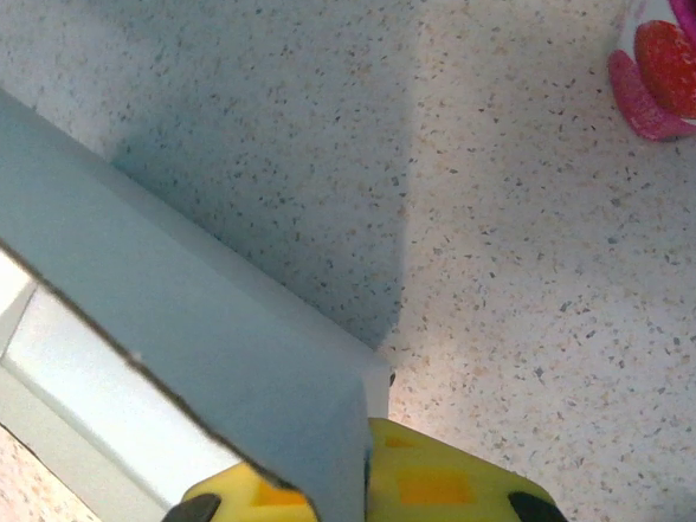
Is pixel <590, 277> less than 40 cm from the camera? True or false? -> True
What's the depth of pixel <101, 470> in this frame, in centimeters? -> 24.4 cm
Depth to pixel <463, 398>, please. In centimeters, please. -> 21.4 cm
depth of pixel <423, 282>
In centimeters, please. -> 22.2 cm
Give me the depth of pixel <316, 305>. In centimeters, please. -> 23.2 cm
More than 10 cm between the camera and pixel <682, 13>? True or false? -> True
